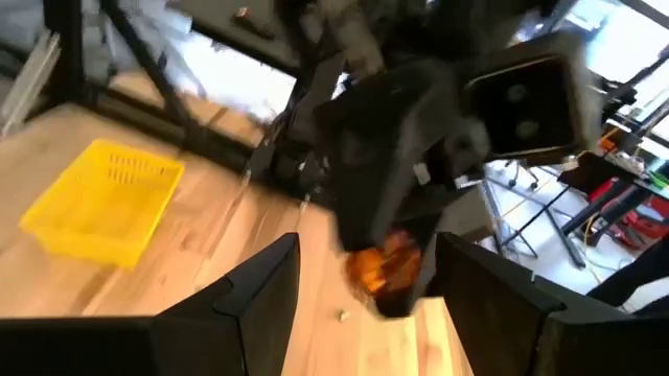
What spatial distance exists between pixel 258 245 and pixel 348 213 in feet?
1.354

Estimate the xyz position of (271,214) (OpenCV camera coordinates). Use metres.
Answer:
(-0.112, 0.044, 0.544)

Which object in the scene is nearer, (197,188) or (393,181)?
(393,181)

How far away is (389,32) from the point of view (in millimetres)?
155

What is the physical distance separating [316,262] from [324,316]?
0.086 m

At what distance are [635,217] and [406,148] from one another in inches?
169.98

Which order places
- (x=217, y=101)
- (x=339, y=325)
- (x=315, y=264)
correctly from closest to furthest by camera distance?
(x=339, y=325) → (x=315, y=264) → (x=217, y=101)

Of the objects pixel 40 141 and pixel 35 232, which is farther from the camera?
pixel 40 141

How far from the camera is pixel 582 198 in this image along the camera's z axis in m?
3.517

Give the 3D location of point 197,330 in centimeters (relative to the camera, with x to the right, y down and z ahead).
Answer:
(-1.9, 1.9, 4.5)

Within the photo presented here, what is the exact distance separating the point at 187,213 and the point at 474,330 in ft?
1.538

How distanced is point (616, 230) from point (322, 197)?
3.927m

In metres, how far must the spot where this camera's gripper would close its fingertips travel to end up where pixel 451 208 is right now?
0.047

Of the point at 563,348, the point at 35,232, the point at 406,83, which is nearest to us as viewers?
the point at 563,348

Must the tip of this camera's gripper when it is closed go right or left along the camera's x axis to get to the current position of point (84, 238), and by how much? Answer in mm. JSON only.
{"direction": "left", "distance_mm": 275}

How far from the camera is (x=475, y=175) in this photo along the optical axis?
0.513ft

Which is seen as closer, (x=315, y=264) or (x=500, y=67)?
(x=500, y=67)

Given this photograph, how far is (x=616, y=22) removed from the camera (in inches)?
113.63

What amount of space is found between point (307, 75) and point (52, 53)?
362 millimetres

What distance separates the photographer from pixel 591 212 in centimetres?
278.4

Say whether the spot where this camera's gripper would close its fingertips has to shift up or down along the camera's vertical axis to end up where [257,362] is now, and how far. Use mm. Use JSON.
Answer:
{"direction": "down", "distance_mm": 17}

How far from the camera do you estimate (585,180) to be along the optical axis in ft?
8.675

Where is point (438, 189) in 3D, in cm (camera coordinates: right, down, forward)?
(4.4, 0.1, 15.2)

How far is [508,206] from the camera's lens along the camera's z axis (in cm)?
283.0

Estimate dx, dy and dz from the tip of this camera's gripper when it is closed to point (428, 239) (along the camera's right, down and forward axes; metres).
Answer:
(0.020, 0.000, 0.010)

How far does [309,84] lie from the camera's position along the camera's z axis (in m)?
0.493

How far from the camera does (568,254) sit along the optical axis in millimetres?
2719
